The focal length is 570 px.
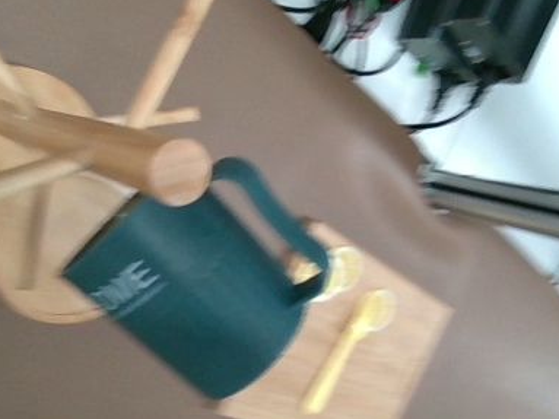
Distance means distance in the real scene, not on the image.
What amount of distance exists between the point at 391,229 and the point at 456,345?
11.25 inches

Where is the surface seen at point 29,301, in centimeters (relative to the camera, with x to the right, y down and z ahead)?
(-20.8, 7.7, 46.4)

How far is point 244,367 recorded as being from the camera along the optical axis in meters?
0.262

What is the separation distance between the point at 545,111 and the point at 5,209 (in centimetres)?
82.4

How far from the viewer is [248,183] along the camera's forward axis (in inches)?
9.50

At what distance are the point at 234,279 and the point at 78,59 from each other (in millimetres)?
295

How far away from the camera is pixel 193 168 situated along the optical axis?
20.8 centimetres

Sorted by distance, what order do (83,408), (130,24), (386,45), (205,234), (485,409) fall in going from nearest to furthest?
(205,234), (130,24), (83,408), (386,45), (485,409)

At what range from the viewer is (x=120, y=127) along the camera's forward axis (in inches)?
9.30

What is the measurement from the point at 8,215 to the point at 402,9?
1.615 feet

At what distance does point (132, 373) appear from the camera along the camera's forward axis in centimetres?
54.3

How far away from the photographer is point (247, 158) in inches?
22.74

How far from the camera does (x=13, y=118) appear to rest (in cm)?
39.1

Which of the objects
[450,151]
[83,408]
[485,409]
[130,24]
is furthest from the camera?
[485,409]

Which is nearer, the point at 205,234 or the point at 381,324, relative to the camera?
the point at 205,234

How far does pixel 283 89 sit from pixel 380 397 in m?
0.451

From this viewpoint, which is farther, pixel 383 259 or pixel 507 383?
pixel 507 383

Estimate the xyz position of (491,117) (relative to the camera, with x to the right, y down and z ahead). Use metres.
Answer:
(0.309, -0.133, 0.841)

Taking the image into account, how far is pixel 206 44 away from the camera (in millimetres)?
526

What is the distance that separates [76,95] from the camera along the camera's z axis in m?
0.453

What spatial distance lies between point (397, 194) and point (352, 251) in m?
0.108

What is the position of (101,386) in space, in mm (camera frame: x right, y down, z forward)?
(-170, 168, 524)

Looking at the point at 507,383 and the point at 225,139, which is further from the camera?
the point at 507,383
